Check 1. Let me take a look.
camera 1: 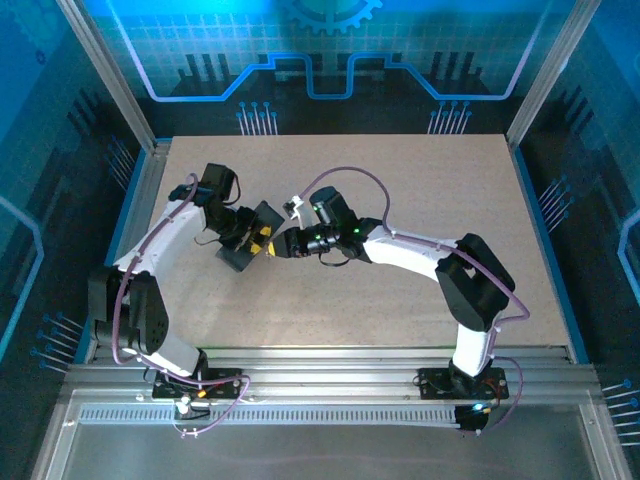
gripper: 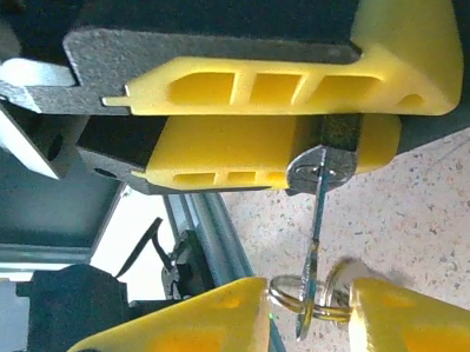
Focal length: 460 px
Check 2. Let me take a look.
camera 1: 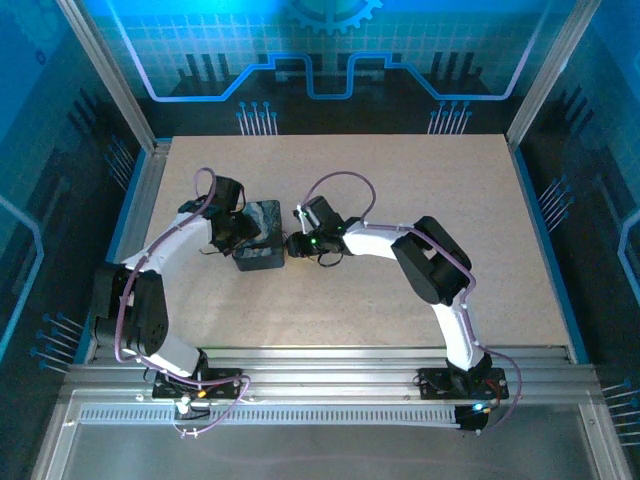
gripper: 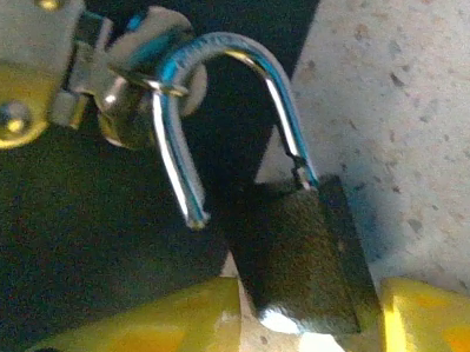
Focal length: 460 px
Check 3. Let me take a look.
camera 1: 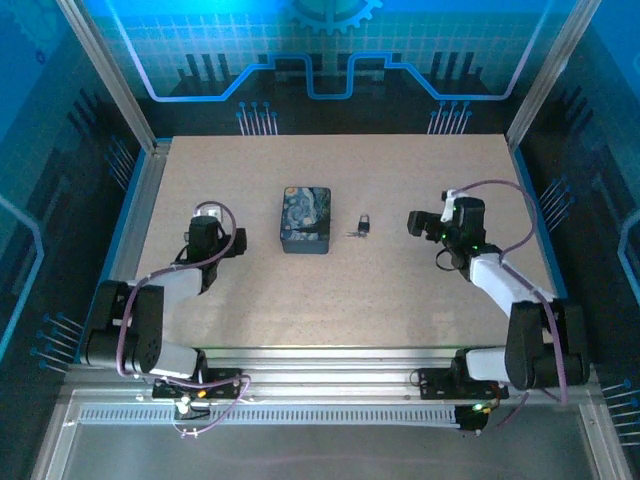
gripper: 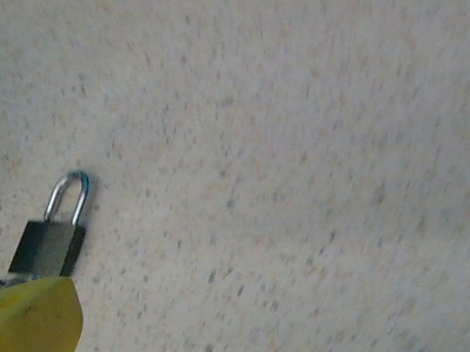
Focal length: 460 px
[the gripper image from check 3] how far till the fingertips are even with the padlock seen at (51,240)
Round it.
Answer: 12 cm
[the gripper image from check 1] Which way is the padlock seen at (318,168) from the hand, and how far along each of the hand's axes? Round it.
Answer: 0 cm to the right / 2 cm up / 2 cm forward
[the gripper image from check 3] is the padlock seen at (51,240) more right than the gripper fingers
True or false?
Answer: false
